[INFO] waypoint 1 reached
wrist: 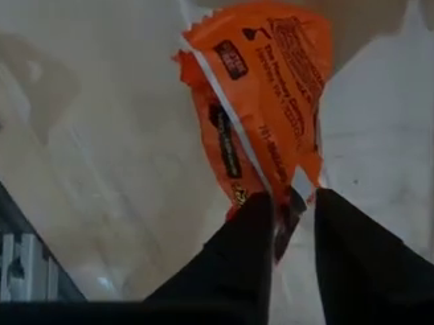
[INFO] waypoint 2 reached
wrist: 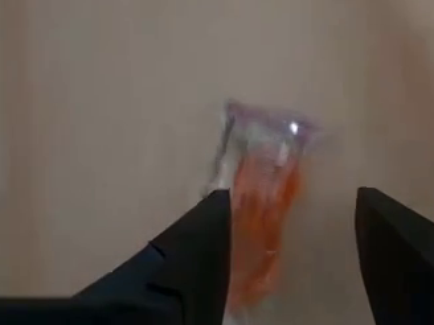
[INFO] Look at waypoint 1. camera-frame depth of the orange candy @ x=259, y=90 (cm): 9
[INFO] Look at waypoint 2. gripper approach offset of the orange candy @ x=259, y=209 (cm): 1
